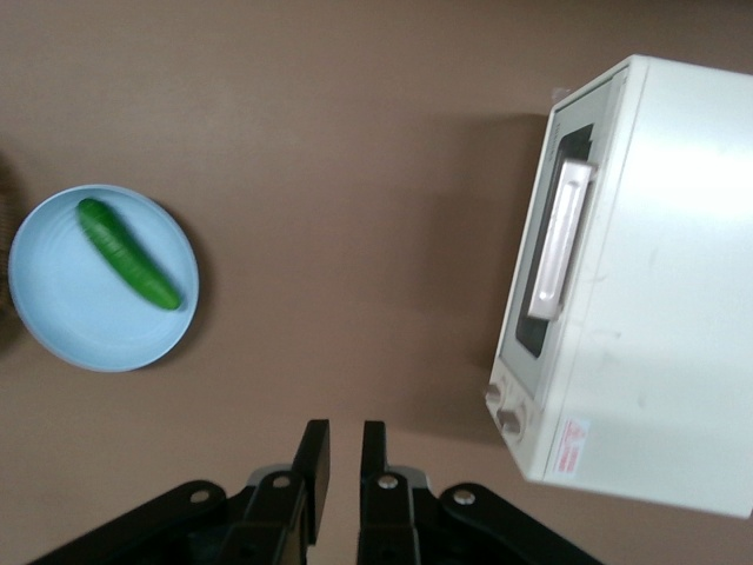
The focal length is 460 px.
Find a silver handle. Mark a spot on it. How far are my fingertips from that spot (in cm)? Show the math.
Where the fingertips would meet: pixel (353, 439), depth ~ 15.5 cm
Silver handle: pixel (577, 171), depth ~ 36.8 cm
Ahead = object depth - fingertip depth = 36.8 - 15.5 = 21.3 cm
Right of the fingertips ~ 16.9 cm
Down from the fingertips ~ -14.5 cm
Total distance = sqrt(ahead**2 + right**2 + down**2) = sqrt(21.3**2 + 16.9**2 + (-14.5)**2) = 30.8 cm
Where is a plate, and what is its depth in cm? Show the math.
Position in the image: (74, 303)
Edges: (10, 278), (198, 278)
Apparent size = 198 - 10 = 188 px
Real size ~ 22.2 cm
Depth = focal length * real size / apparent size = 460 * 22.2 / 188 = 54.3 cm
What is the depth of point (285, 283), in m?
0.574
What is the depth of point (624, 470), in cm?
39.2
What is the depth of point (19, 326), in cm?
58.0
